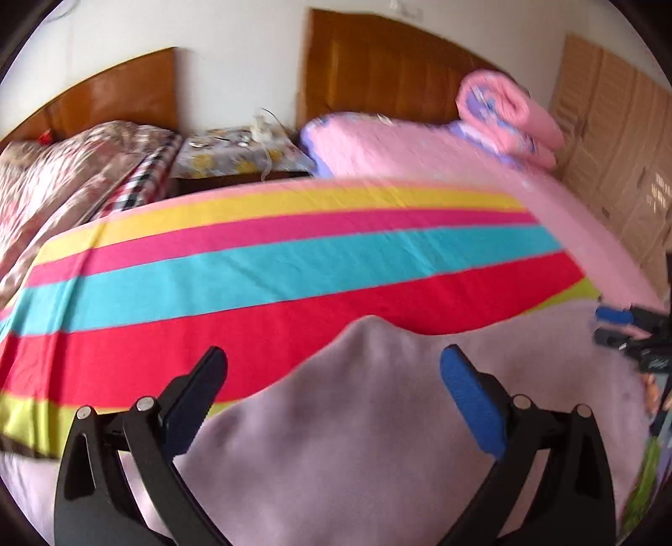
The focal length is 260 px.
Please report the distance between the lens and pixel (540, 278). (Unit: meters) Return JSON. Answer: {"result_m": 0.239}
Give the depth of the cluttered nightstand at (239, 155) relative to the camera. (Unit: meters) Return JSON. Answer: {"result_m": 0.864}
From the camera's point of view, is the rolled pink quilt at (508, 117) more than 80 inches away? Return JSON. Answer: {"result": false}
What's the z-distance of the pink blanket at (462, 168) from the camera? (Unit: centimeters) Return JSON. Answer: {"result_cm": 75.8}
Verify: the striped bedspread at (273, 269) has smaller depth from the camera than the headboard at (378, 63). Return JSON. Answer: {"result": true}
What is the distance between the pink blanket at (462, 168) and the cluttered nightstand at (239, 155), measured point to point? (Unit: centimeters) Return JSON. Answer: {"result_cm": 81.2}
